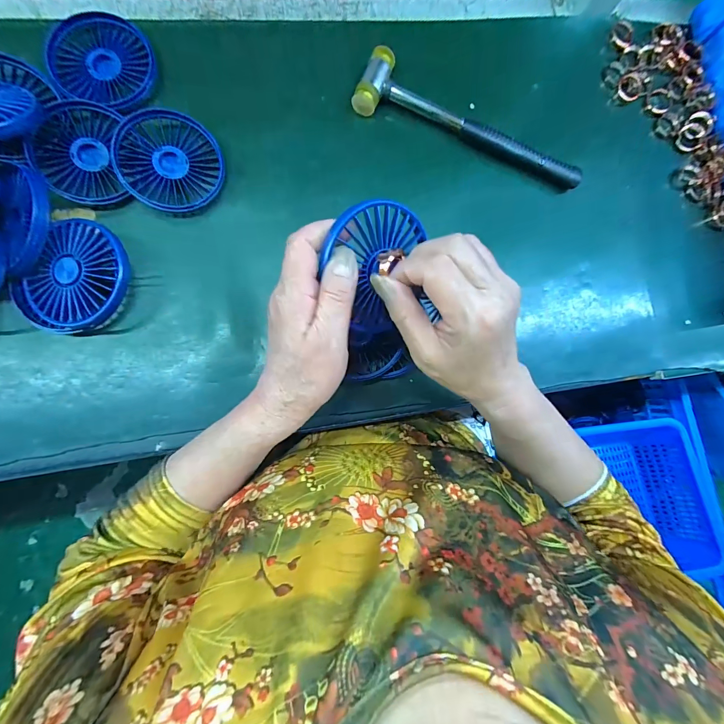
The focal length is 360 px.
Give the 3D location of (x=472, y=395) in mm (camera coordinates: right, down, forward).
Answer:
(75, 23, 240)

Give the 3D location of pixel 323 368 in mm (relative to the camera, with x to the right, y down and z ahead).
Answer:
(-23, 4, 213)

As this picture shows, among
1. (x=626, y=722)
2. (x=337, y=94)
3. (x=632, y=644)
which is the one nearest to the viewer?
(x=626, y=722)

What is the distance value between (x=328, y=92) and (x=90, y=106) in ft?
0.707

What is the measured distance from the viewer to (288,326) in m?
0.206

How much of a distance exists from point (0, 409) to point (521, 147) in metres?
0.529

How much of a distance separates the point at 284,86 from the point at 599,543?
1.617 ft

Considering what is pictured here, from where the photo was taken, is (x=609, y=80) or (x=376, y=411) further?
(x=609, y=80)

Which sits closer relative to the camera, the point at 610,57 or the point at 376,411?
the point at 376,411

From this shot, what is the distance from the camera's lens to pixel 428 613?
0.545ft

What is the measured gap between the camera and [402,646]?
0.154m

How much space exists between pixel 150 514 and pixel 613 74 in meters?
0.607

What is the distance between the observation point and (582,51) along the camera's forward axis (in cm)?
39.0

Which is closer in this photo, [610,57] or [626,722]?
[626,722]

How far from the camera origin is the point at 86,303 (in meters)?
0.293

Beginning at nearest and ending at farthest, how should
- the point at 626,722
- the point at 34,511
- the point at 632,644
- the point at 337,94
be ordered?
the point at 626,722, the point at 632,644, the point at 337,94, the point at 34,511

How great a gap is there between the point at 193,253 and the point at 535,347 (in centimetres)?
34.6

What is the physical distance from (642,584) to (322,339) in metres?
0.243

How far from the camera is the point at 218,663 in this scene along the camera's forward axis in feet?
0.493

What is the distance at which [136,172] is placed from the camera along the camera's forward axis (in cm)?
31.8

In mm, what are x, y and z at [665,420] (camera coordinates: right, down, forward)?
(622, 120, 724)

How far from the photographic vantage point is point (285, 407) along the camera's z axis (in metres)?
0.225

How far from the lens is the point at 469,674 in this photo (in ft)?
0.485
